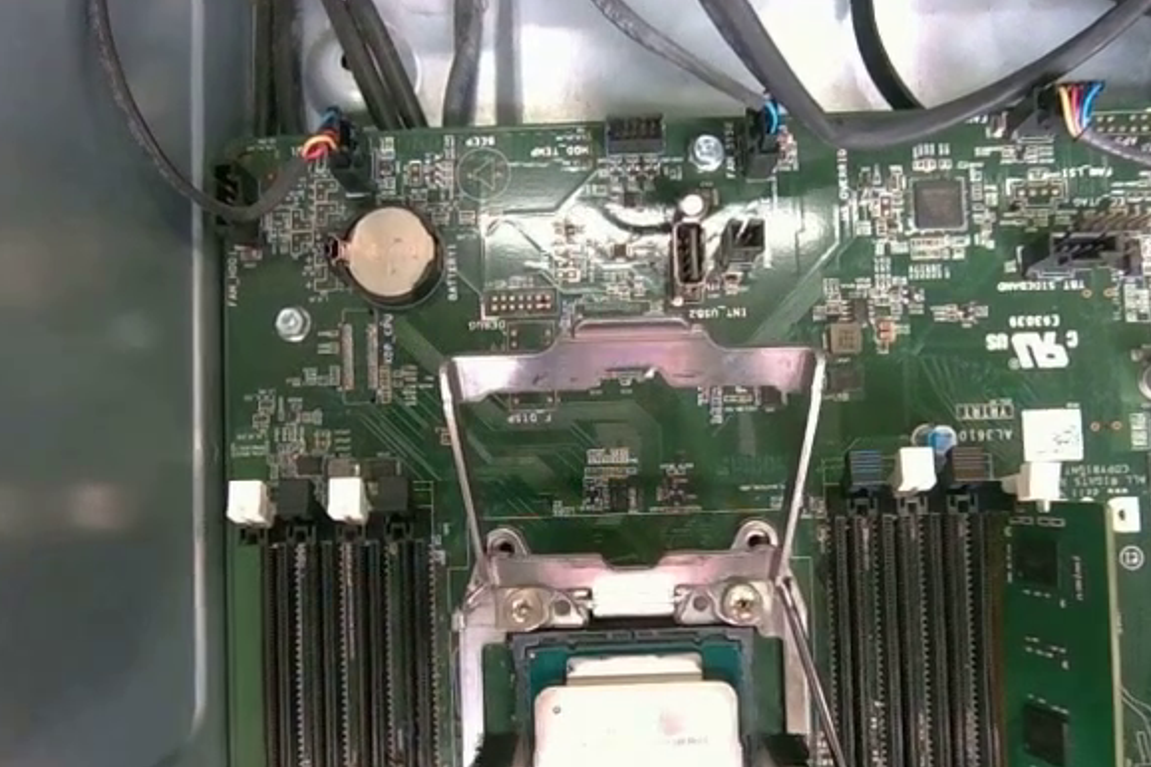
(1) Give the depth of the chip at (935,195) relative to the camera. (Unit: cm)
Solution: 17.6 centimetres
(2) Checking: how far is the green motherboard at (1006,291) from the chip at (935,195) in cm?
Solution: 2.7 centimetres
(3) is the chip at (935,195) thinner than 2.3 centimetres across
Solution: yes
